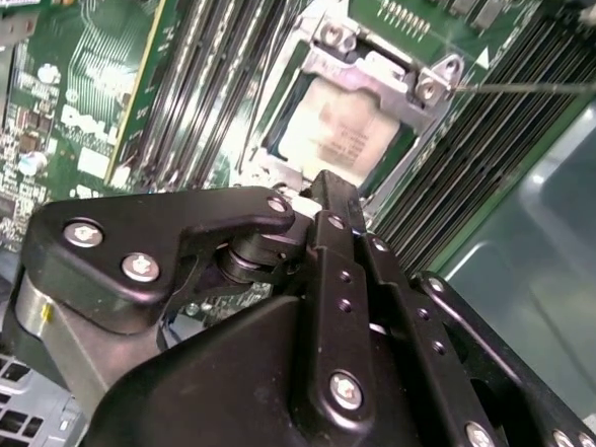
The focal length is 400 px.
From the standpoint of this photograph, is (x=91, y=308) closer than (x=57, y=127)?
Yes

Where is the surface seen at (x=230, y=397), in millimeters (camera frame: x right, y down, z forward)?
(-11, 27, 63)

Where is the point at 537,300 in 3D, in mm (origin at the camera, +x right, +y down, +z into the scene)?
(97, 31, 160)

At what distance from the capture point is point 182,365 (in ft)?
0.210

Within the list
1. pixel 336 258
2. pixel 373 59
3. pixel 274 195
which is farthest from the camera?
pixel 373 59

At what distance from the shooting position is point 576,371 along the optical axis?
13.4 centimetres

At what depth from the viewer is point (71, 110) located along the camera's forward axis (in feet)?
0.587

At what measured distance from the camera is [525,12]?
0.512ft

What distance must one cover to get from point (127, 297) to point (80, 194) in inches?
6.24

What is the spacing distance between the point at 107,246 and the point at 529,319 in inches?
6.23

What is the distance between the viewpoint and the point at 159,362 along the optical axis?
0.064 meters

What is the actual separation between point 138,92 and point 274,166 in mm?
65

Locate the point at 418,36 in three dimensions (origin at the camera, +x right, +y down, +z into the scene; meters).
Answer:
(0.049, -0.076, 0.161)

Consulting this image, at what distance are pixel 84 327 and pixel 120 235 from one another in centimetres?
1.8

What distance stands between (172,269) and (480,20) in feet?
0.487

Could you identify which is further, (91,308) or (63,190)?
(63,190)

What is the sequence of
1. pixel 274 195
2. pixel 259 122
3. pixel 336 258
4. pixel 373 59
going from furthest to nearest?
pixel 259 122 > pixel 373 59 > pixel 274 195 > pixel 336 258

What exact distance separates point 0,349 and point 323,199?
8.94 inches

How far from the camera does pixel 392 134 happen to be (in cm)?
17.5

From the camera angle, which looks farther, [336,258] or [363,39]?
[363,39]

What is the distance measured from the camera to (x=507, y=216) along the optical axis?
0.195 m

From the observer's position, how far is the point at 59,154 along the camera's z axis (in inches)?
7.48

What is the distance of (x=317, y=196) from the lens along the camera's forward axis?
152 mm
